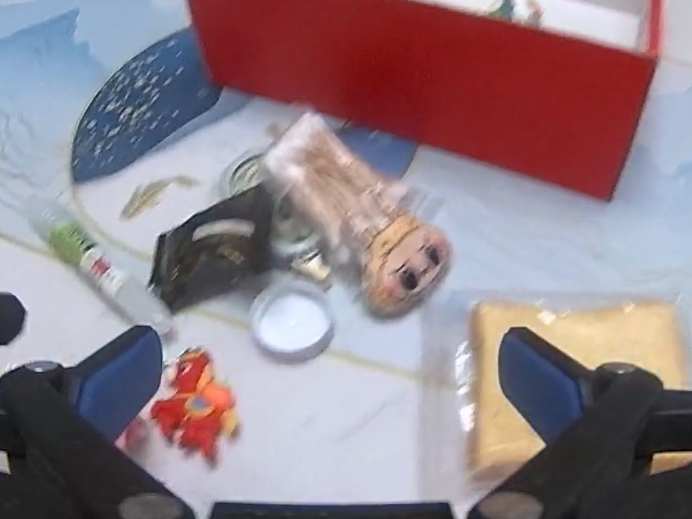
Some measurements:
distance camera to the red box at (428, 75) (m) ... 0.324
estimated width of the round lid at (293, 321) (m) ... 0.042
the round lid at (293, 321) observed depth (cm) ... 30.2
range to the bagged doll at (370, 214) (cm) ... 30.1
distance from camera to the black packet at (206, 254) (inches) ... 11.6
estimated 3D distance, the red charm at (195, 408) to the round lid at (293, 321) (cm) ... 6.8
